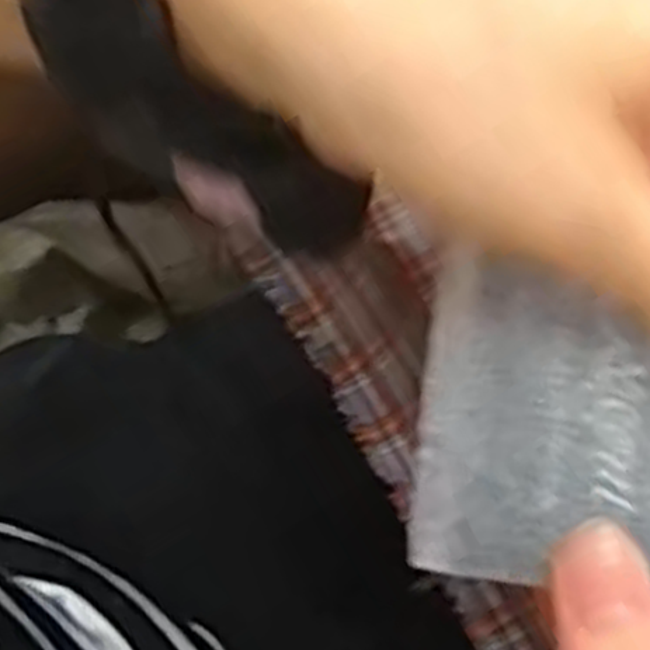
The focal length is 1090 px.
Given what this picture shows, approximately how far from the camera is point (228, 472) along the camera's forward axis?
0.497 meters

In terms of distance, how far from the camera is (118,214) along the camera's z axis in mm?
691

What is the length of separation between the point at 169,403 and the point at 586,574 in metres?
0.304

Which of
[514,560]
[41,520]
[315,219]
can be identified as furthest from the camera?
[41,520]

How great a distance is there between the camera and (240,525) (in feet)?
1.638

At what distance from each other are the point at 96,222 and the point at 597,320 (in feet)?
1.653

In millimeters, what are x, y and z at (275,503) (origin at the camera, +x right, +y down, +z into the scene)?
(-21, 79, 499)

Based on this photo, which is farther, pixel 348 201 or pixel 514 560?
pixel 348 201

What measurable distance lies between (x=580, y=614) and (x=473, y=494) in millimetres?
33

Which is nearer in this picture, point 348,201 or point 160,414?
point 348,201

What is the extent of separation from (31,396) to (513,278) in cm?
31.9

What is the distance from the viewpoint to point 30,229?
0.686 meters

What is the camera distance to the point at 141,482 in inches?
19.52

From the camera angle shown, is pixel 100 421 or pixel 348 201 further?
pixel 100 421

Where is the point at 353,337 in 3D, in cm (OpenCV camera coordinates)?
(1.0, 0.4, 37.5)

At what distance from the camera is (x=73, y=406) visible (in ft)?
1.633

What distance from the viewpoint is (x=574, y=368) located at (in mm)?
226

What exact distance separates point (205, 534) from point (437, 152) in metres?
0.342

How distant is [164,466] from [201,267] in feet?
0.726

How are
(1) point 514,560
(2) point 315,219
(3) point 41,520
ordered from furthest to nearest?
(3) point 41,520
(2) point 315,219
(1) point 514,560

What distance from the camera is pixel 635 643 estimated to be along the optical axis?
207 millimetres

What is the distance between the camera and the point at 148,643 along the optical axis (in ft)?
1.453

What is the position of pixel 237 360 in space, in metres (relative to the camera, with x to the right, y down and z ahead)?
(-0.037, 0.015, 0.493)
